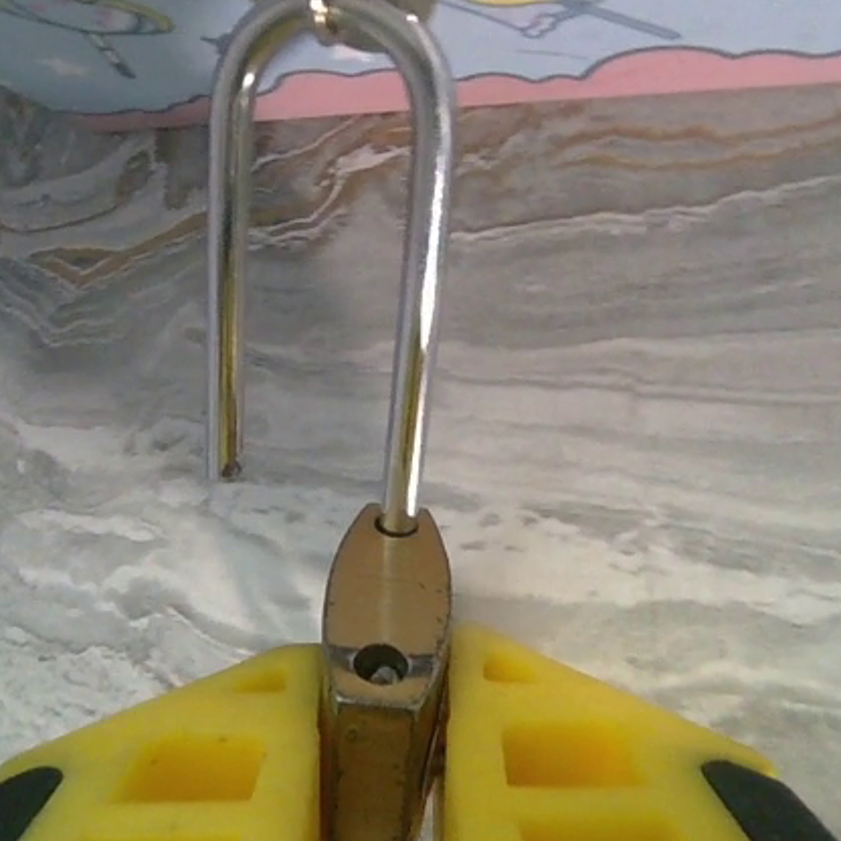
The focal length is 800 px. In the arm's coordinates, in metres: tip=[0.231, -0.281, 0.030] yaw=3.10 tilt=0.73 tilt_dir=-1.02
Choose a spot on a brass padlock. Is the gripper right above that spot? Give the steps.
Brass padlock: pixel (389, 662)
Where the gripper would land: (423, 665)
Gap right in the picture ≈ 0.010 m, after correcting for the viewing angle (in raw pixels, the point is left of the landing spot)
Gap up in the picture ≈ 0.006 m
Picture right, in the arm's axes = (cos(yaw), sin(yaw)) = (cos(3.10), sin(3.10)) = (-0.999, 0.042)
Picture up, in the arm's axes = (-sin(yaw), cos(yaw)) = (-0.042, -0.999)
Move = gap right × picture right + gap up × picture up = 0.010 × (-0.999, 0.042) + 0.006 × (-0.042, -0.999) = (-0.010, -0.006) m
Goal = tip + move = (0.231, -0.281) + (-0.010, -0.006) = (0.221, -0.287) m
Distance to move = √((-0.010)² + (-0.006)²) = 0.012 m
Lined up (within 0.02 m)? 0.012 < 0.02, so yes
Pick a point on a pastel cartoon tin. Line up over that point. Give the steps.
Pastel cartoon tin: pixel (678, 7)
Where the gripper would land: (423, 665)
Gap right in the picture ≈ 0.038 m
Gap up in the picture ≈ 0.071 m
Picture right, in the arm's axes = (cos(yaw), sin(yaw)) = (cos(3.10), sin(3.10)) = (-0.999, 0.042)
Picture up, in the arm's axes = (-sin(yaw), cos(yaw)) = (-0.042, -0.999)
Move = gap right × picture right + gap up × picture up = 0.038 × (-0.999, 0.042) + 0.071 × (-0.042, -0.999) = (-0.041, -0.069) m
Goal = tip + move = (0.231, -0.281) + (-0.041, -0.069) = (0.190, -0.350) m
Distance to move = √((-0.041)² + (-0.069)²) = 0.080 m
Already lined up (within 0.02 m)? 0.080 ≥ 0.02, so no
